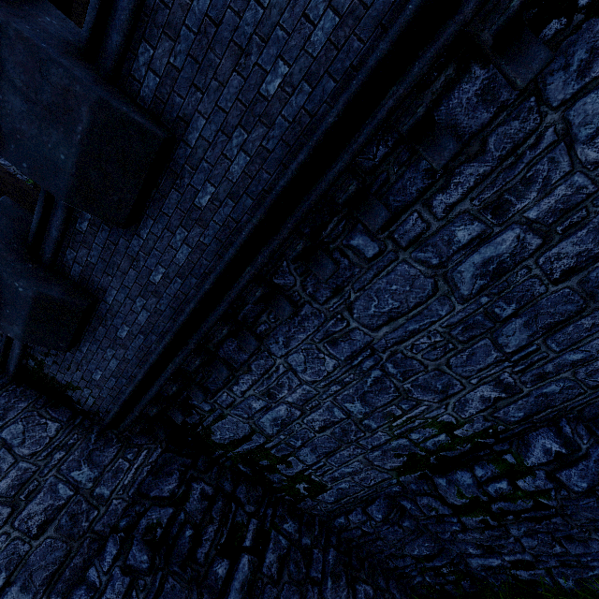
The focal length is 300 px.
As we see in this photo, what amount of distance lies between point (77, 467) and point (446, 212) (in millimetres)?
8345

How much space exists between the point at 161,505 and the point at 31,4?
838 cm

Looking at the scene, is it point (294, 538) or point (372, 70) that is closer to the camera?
point (372, 70)

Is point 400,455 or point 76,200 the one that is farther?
point 400,455

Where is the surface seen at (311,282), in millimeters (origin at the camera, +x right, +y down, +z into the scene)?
(183, -271, 4691)

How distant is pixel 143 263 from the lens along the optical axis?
441 cm

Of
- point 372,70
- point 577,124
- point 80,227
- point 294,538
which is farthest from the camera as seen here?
point 294,538

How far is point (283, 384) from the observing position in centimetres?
593

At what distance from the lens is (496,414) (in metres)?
5.43

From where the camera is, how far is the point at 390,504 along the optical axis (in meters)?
7.24

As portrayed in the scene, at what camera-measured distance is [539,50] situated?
2852 mm

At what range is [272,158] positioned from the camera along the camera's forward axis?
11.2 ft

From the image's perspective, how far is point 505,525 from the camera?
237 inches

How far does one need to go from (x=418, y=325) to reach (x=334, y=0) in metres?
4.05

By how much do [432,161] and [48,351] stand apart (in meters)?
7.30

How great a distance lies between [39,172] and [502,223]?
18.3 feet

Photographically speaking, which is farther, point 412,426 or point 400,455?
point 400,455

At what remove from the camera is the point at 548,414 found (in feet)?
17.2

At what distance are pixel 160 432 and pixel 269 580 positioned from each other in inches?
161

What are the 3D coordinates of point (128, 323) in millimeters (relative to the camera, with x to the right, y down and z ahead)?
(-2896, 405, 5078)

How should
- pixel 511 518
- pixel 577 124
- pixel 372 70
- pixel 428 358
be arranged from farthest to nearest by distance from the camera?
pixel 511 518 → pixel 428 358 → pixel 577 124 → pixel 372 70

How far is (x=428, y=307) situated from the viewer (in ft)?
15.0

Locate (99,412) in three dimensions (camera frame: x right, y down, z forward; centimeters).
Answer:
(-439, 248, 657)
